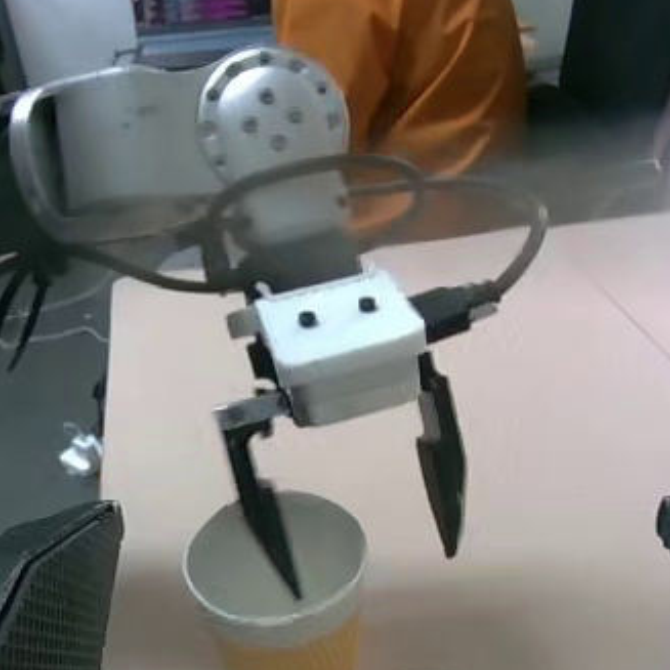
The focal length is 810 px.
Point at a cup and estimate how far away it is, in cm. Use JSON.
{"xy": [287, 646], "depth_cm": 30.2}
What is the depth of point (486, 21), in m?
1.011
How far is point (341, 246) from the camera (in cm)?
30.4
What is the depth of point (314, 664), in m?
0.312
